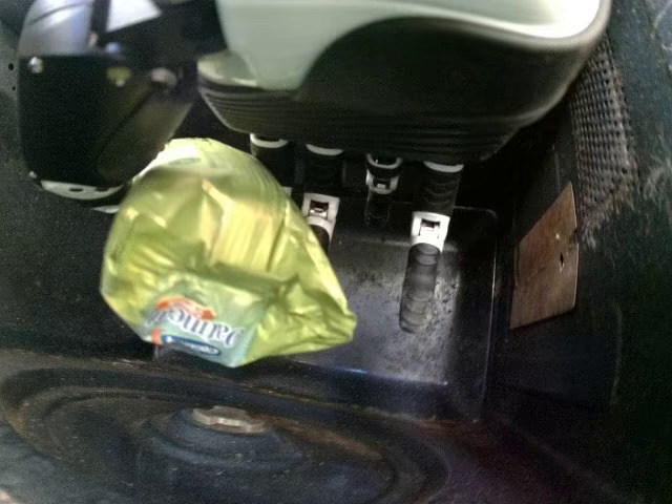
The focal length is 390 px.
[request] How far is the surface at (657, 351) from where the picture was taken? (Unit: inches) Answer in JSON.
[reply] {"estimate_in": 2.9}
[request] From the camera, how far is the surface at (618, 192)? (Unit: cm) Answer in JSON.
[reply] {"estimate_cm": 10.7}
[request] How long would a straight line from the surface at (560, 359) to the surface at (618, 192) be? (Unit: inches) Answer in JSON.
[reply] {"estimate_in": 3.0}
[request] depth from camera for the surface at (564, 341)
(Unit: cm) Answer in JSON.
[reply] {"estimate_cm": 14.1}
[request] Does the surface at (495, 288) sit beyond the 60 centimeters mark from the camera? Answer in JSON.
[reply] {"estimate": false}
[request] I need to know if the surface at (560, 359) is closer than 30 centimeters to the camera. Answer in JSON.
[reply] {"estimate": true}
